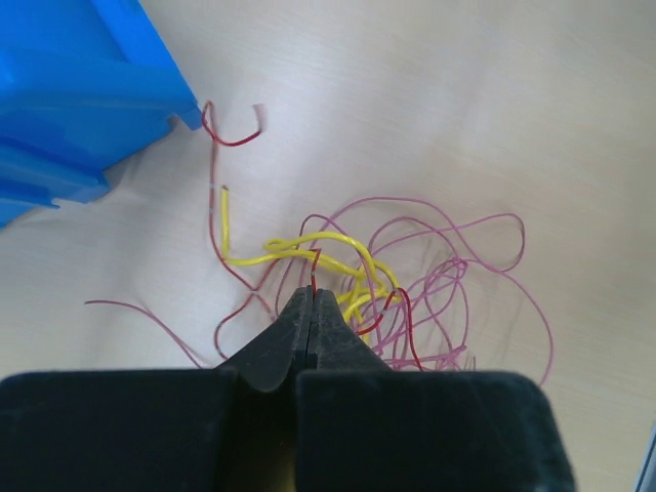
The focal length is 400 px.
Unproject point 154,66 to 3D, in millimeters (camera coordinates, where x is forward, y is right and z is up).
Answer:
(143, -64, 67)

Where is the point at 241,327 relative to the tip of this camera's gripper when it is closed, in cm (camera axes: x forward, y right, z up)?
(6.4, -4.2, -2.4)

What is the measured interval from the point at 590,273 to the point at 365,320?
14.2cm

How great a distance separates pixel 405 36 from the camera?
0.727ft

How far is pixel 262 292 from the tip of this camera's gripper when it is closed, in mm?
73

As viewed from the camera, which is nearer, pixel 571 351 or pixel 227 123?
pixel 227 123

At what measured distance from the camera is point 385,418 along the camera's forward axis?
0.032 m

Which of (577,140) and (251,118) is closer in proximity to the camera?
(251,118)

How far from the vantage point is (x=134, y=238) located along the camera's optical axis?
20.6 centimetres

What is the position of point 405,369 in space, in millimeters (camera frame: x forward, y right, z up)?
(226, 42, -66)

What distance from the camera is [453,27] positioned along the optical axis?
0.225 meters

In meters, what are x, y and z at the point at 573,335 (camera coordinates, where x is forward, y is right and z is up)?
(0.240, 0.146, -0.051)

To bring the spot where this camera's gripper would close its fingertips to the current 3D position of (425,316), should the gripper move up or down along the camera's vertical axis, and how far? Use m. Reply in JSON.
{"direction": "down", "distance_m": 0.020}

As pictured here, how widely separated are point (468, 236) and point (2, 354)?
0.252 m

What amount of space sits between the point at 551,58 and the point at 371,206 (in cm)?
14.0

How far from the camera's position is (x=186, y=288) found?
0.210m

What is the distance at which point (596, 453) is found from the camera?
0.244 m

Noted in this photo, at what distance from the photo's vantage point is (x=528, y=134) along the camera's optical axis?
23.3 centimetres

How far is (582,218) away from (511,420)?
0.821 ft

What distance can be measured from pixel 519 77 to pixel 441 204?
0.088m

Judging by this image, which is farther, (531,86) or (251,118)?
(531,86)

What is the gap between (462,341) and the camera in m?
0.230

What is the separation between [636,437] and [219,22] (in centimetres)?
34.4

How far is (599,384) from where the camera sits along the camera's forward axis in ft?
0.796

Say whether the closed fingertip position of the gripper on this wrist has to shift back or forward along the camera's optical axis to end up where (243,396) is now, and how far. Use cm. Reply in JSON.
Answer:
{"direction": "back", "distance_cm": 10.8}
